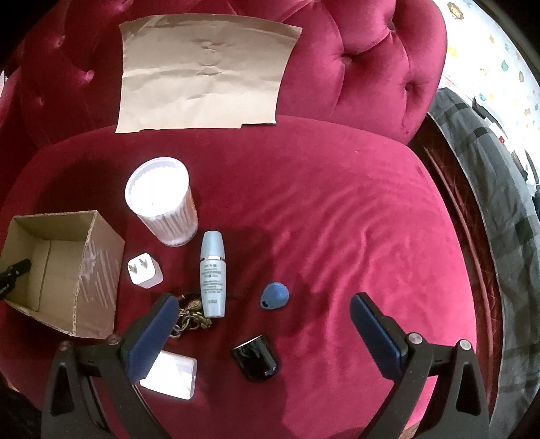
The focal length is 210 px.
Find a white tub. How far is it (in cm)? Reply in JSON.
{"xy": [159, 199], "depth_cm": 15.4}
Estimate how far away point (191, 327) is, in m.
0.181
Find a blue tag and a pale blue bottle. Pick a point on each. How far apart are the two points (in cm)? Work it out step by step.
Blue tag: at (275, 295), depth: about 20.6 cm
Pale blue bottle: at (213, 274), depth: about 18.8 cm
Gap in the image plane: about 6.5 cm
Depth gap = 20.6 - 18.8 = 1.8 cm
Total distance = sqrt(gap in the image plane^2 + depth gap^2) = sqrt(6.5^2 + 1.8^2) = 6.7 cm
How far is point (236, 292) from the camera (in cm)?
20.5
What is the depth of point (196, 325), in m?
0.183
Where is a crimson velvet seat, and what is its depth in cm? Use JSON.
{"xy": [338, 220], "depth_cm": 26.1}
